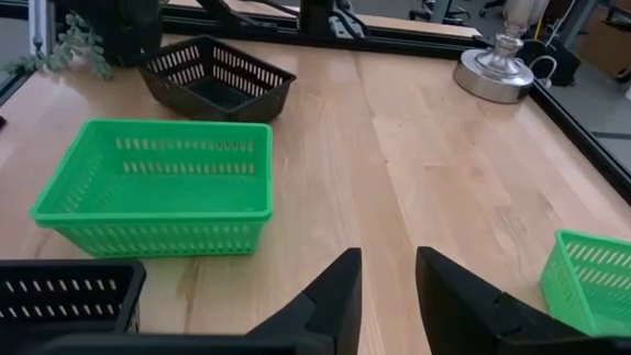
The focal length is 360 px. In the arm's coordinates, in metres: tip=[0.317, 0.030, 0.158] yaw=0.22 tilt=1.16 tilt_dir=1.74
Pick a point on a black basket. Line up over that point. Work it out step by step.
Black basket: at (64, 296)
Where the gripper would land: below the image
Error right in the image ≈ -0.176 m
Error up in the image ≈ 0.048 m
Image right, in the arm's axes = (cos(yaw), sin(yaw)) = (cos(0.22), sin(0.22)) = (0.976, 0.218)
Image up, in the arm's axes = (-sin(yaw), cos(yaw)) = (-0.218, 0.976)
Move = error right × image right + error up × image up = -0.176 × (0.976, 0.218) + 0.048 × (-0.218, 0.976) = (-0.182, 0.008) m
Target = tip + move = (0.317, 0.030) + (-0.182, 0.008) = (0.135, 0.038) m
Distance to move = √((-0.182)² + 0.008²) = 0.182 m
Already lined up (within 0.02 m)? 0.182 ≥ 0.02, so no
